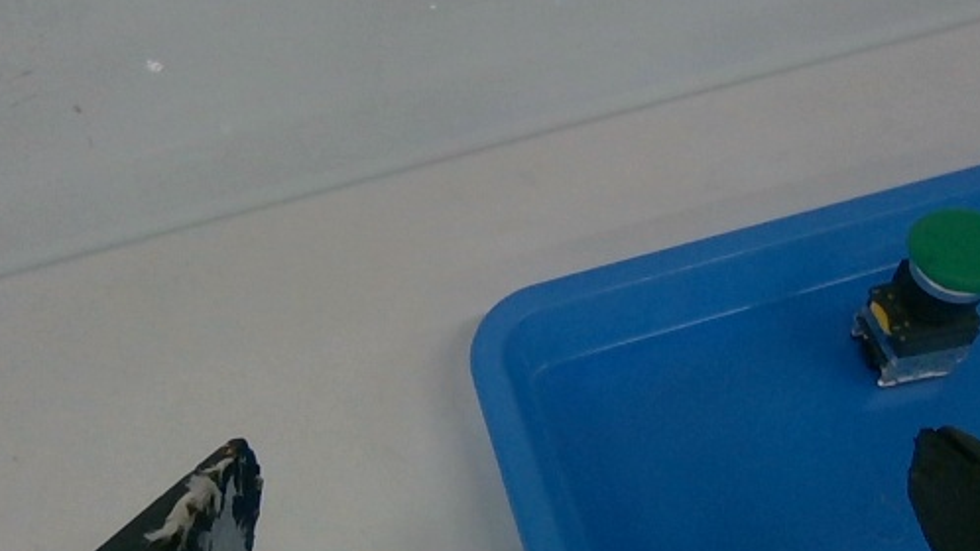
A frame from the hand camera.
Is the green button at a distance of less than 10cm from the tips of the gripper fingers?
Answer:
no
